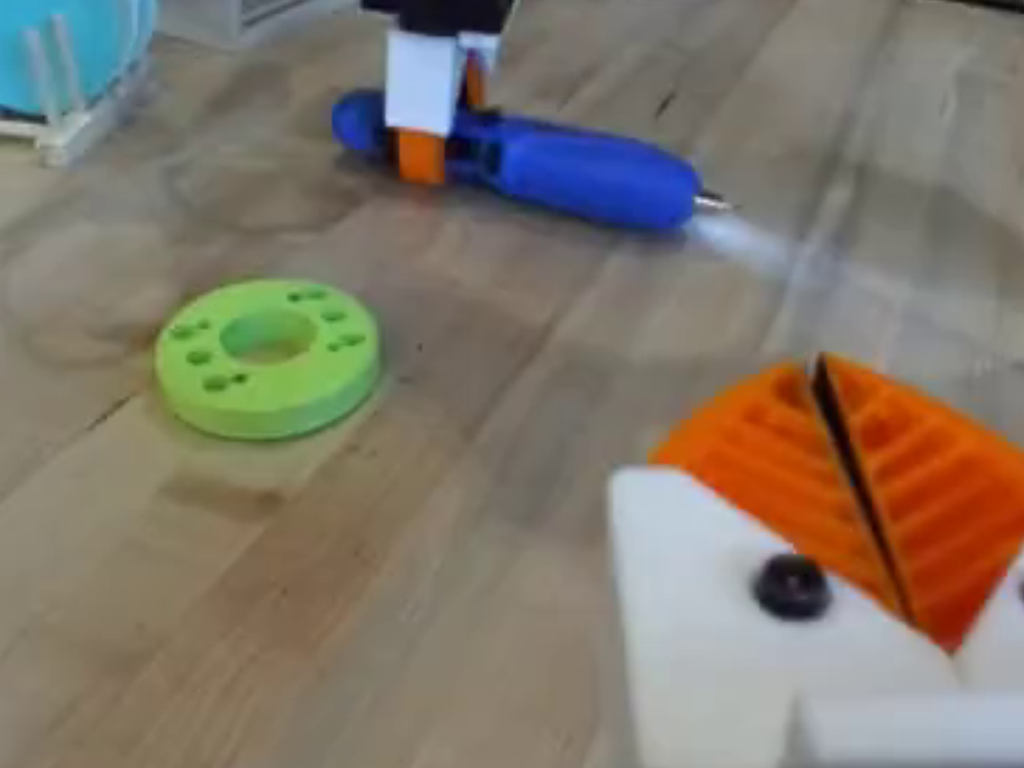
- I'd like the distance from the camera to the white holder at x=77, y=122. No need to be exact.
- The depth is 58 cm.
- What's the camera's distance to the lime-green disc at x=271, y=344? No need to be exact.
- Close to 44 cm.
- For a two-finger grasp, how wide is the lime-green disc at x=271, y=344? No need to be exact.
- The lime-green disc at x=271, y=344: about 9 cm.
